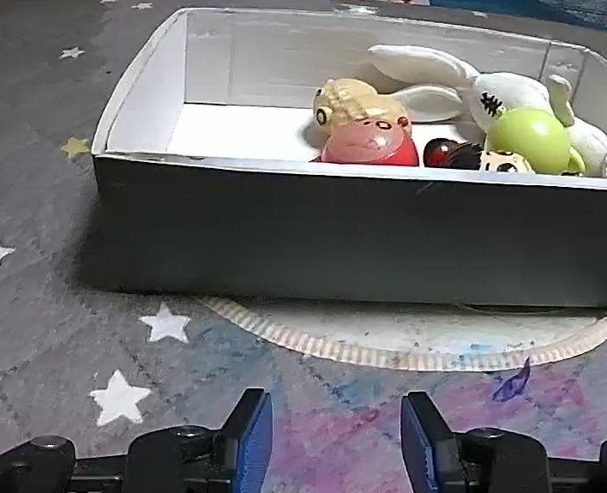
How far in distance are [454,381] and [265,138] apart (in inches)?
8.06

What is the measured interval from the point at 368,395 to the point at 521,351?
0.075 m

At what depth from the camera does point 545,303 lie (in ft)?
0.931

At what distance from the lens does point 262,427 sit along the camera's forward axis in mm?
134

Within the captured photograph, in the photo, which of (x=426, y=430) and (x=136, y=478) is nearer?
(x=136, y=478)

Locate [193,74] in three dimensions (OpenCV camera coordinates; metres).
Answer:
(-0.074, -0.114, 0.409)

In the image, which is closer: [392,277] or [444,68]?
[392,277]

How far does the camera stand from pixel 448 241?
26.0cm

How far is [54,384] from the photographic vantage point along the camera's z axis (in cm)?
23.9

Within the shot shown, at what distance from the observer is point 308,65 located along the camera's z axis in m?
0.409

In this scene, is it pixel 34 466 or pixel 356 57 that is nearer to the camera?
pixel 34 466

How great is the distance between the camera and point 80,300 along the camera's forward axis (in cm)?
27.8

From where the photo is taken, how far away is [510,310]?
28.7cm

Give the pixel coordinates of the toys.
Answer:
(441, 154)

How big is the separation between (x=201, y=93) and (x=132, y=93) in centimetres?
13.2

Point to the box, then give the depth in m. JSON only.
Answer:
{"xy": [402, 239], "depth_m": 0.259}

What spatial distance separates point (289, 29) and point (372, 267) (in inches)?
7.81

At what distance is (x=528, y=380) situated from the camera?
0.832 ft

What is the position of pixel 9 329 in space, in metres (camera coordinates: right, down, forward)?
(-0.131, 0.036, 0.260)
